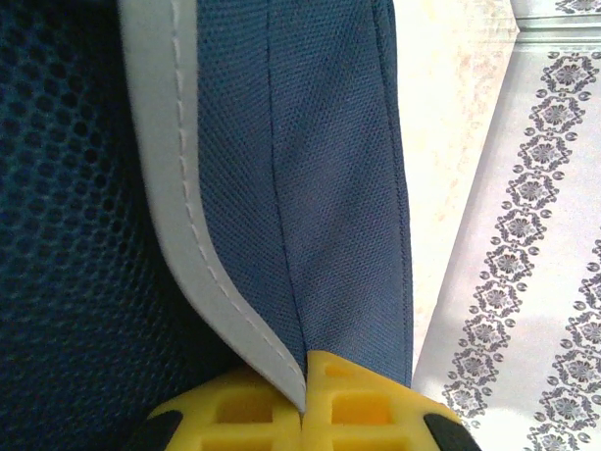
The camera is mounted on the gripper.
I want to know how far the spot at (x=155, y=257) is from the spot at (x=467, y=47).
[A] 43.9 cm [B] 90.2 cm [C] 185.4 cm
A
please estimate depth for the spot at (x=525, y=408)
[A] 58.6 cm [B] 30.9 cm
A
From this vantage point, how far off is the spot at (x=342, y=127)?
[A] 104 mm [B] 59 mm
A
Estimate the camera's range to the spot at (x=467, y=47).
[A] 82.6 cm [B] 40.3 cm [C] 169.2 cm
B
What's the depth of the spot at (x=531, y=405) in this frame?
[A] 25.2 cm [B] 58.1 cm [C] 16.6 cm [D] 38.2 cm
B
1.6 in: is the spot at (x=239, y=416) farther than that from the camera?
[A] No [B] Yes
B
